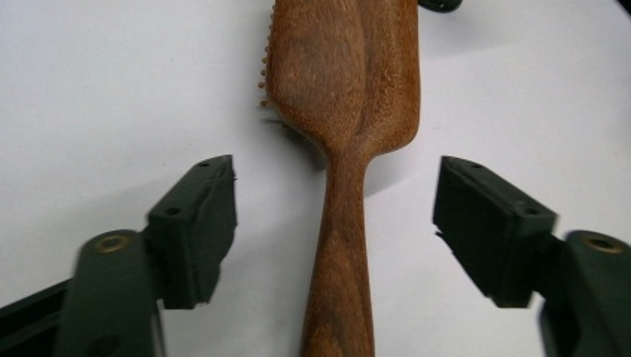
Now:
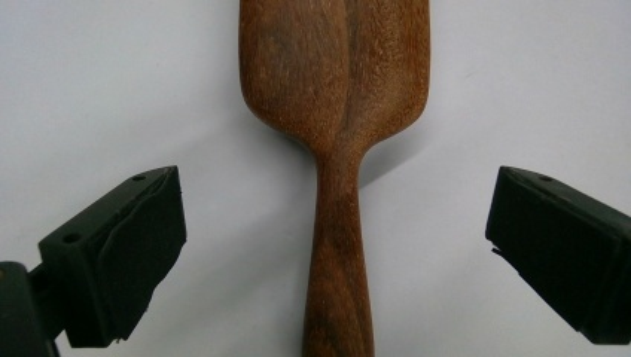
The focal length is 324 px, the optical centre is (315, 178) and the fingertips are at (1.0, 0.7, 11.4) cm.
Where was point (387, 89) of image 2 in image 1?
[393, 109]
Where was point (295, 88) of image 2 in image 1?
[319, 91]
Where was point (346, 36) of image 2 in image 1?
[363, 60]
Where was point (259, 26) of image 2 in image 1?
[292, 37]
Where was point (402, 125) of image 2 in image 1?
[401, 142]
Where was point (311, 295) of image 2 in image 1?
[318, 289]
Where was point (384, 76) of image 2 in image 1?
[391, 98]
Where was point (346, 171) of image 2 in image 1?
[356, 171]
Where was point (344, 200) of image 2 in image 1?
[354, 196]
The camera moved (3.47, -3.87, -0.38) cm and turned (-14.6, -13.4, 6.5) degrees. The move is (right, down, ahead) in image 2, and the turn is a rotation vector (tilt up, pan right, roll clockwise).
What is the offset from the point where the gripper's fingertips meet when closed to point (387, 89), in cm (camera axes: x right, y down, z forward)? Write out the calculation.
Same point in image 1: (393, 109)
Lens distortion: small
With the camera's turn undone = (393, 109) rotated by (14.6, 13.4, -6.5) degrees = (477, -12)
Parallax in y = -12 - 89 = -101 px
Pixels from centre = -12 - 178 = -190 px
Depth = (focal length * move down - pixels from centre * move ahead) / parallax = (324 * (-3.87) - (-190) * (-0.38)) / (-101) = (-1253.88 - 72.2) / (-101) = -1326.08 / (-101) = 13.1 cm
Right of the camera = (x - centre x) * depth / focal length = (387 - 315) * 13.1 / 324 = 2.9 cm
Down from the camera = (y - centre y) * depth / focal length = (89 - 178) * 13.1 / 324 = -3.6 cm
From the fingertips = (right, down, depth) - fingertips = (2.9, -3.6, 13.1) - (1.0, 0.7, 11.4) = (1.9, -4.3, 1.7) cm
Between the fingers? no
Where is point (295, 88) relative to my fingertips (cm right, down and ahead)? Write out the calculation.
Same point in image 1: (319, 91)
Lens distortion: small
With the camera's turn undone = (319, 91) rotated by (14.6, 13.4, -6.5) degrees = (385, -15)
Parallax in y = -15 - 88 = -103 px
Pixels from centre = -15 - 178 = -193 px
Depth = (focal length * move down - pixels from centre * move ahead) / parallax = (324 * (-3.87) - (-193) * (-0.38)) / (-103) = (-1253.88 - 73.34) / (-103) = -1327.22 / (-103) = 12.9 cm
Right of the camera = (x - centre x) * depth / focal length = (295 - 315) * 12.9 / 324 = -0.8 cm
Down from the camera = (y - centre y) * depth / focal length = (88 - 178) * 12.9 / 324 = -3.6 cm
From the fingertips = (right, down, depth) - fingertips = (-0.8, -3.6, 12.9) - (1.0, 0.7, 11.4) = (-1.8, -4.3, 1.5) cm
Between the fingers? no
